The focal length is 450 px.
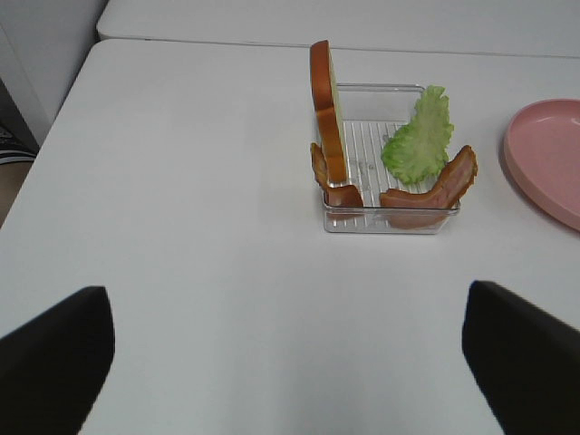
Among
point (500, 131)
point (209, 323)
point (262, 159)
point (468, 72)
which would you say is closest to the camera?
point (209, 323)

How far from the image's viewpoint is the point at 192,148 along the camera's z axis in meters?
0.533

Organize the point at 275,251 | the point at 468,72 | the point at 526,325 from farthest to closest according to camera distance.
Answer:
the point at 468,72
the point at 275,251
the point at 526,325

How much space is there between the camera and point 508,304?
10.3 centimetres

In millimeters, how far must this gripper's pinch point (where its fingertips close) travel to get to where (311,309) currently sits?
302

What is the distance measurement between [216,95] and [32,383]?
54.0 centimetres

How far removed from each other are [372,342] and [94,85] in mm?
475

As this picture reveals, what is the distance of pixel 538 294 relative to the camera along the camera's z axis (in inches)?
17.05

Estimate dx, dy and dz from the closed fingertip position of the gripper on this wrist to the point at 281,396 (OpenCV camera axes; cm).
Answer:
(-0.6, 13.0, 24.5)

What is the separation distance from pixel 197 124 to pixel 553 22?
2.022 feet

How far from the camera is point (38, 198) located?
18.82 inches

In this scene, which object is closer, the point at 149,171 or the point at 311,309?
the point at 311,309

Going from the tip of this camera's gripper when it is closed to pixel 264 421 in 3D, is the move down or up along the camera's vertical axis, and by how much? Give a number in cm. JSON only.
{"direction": "down", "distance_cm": 14.4}

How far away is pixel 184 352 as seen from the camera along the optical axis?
0.383m

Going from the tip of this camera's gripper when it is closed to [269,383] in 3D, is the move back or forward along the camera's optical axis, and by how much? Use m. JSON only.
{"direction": "forward", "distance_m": 0.250}

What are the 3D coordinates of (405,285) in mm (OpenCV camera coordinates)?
(113, 85, 434)

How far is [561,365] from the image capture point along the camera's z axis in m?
0.083

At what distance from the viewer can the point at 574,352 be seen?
8.2 cm

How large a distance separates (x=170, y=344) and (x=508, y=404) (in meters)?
0.333

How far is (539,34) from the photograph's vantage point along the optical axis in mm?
721

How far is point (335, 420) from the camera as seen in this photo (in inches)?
14.02

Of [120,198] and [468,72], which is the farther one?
[468,72]

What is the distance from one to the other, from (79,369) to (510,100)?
25.34 inches

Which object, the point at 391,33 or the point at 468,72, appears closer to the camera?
the point at 468,72

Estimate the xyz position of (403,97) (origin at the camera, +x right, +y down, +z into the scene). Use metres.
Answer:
(0.142, -0.123, 0.550)

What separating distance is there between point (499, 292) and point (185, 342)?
12.99 inches

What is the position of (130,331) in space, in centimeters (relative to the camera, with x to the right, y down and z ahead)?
(-13.7, 11.7, 39.3)
